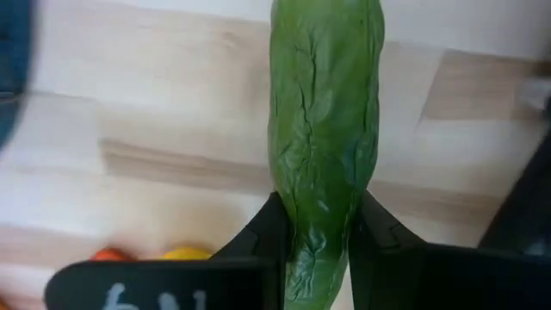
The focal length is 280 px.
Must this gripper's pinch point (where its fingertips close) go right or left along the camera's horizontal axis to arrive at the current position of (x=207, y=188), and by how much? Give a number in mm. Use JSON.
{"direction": "left", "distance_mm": 52}

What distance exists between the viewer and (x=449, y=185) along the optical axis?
14.9 cm

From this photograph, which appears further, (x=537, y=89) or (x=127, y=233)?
(x=127, y=233)

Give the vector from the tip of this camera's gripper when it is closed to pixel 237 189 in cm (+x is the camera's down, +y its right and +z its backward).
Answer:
(0.1, -3.4, -5.1)

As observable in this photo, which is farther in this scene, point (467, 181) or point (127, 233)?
point (127, 233)

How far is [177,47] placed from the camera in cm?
12.6

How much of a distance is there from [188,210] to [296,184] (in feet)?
0.362

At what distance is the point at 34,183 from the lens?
6.64 inches

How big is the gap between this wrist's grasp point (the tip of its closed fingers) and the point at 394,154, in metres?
0.062

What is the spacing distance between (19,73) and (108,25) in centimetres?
5.6

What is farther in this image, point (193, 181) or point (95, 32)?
point (193, 181)

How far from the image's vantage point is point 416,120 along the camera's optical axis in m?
0.133

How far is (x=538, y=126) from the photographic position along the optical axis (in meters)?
0.130

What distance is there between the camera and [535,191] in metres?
0.132

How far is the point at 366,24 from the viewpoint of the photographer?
6.8cm

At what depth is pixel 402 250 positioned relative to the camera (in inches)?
2.36

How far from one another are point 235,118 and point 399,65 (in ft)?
0.262

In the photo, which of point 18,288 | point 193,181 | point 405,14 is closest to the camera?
point 405,14

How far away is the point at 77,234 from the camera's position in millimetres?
187

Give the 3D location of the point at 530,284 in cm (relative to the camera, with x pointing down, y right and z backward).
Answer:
(1.6, 3.2, -3.5)

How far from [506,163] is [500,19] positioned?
70 millimetres

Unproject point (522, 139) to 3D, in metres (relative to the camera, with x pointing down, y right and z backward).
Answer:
(-0.008, 0.118, -0.134)

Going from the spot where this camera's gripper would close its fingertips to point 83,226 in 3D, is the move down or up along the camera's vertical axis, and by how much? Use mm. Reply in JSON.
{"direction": "down", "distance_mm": 28}

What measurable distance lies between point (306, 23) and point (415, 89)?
0.266ft

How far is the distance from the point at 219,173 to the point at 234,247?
0.095m

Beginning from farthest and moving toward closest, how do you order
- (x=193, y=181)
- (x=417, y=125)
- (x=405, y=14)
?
(x=193, y=181)
(x=417, y=125)
(x=405, y=14)

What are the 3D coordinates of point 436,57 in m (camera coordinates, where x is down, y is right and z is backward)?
(-0.043, 0.069, -0.120)
